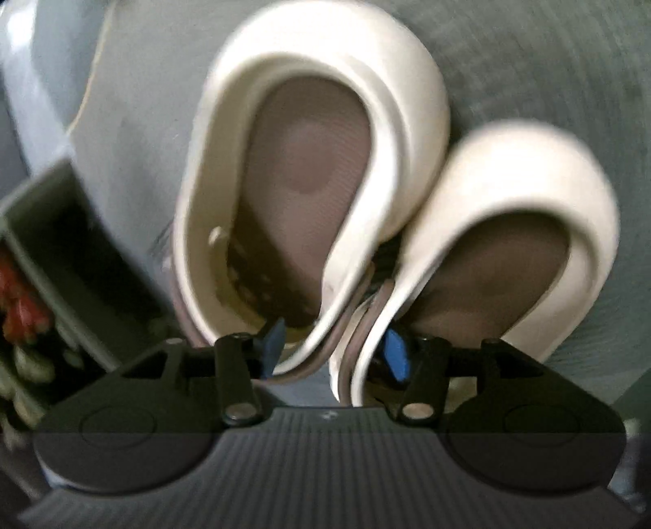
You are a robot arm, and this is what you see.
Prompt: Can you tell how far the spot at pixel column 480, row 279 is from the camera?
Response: Roughly 0.113 m from the viewpoint.

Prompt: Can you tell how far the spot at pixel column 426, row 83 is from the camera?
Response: Roughly 0.081 m from the viewpoint.

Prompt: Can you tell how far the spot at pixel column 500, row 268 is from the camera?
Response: Roughly 0.111 m from the viewpoint.

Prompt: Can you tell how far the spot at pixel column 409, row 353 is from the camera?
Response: Roughly 0.090 m from the viewpoint.

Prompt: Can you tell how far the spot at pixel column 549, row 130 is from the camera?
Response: Roughly 0.087 m from the viewpoint.

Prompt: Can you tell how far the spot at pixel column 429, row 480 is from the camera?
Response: Roughly 0.039 m from the viewpoint.

